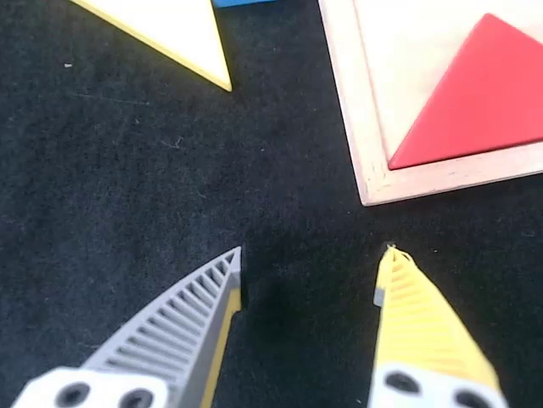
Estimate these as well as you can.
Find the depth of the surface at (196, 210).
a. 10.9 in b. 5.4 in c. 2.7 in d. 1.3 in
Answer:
b
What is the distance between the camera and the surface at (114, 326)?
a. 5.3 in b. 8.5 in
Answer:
a
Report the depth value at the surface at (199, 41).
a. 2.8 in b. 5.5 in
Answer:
b
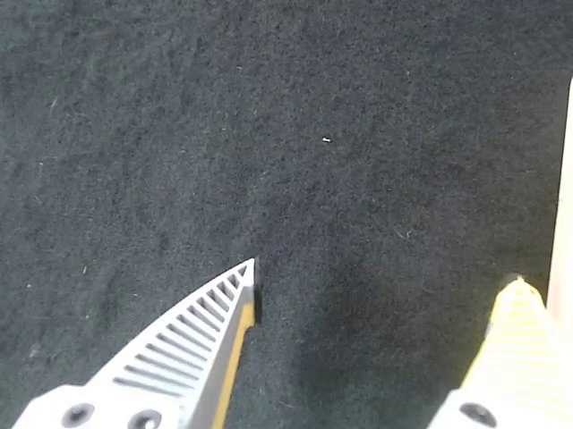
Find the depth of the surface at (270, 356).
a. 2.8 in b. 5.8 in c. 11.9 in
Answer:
b
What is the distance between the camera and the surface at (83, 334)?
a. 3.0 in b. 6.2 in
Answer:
b
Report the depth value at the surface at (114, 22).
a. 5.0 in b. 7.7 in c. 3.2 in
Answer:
b
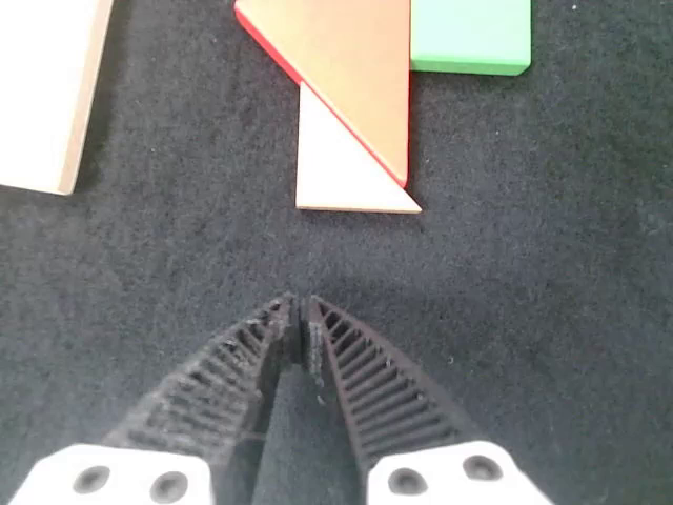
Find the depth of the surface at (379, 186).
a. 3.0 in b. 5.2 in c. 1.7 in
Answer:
b
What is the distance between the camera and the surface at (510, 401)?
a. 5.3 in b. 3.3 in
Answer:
a
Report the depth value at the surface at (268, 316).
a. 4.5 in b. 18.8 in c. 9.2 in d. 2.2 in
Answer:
a
